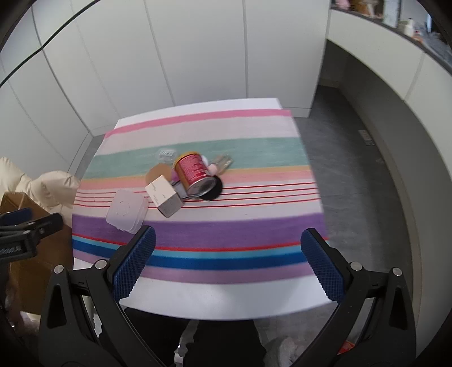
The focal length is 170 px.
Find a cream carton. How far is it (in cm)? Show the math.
Pixel: (167, 196)
Endpoints: (154, 204), (174, 189)
Size in pixels = sqrt((174 - 154)^2 + (204 - 189)^2) = 25 px
True size: about 4.2 cm
Depth = focal length * true size / size in pixels = 170 * 4.2 / 25 = 28.6 cm
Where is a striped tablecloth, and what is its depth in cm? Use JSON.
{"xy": [226, 231], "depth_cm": 29.2}
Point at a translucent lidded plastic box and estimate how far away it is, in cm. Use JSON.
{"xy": [126, 210], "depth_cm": 29.8}
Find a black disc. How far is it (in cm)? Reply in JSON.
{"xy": [213, 188], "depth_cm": 33.1}
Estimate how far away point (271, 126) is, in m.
0.42
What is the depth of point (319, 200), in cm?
30.7
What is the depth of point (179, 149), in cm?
40.2
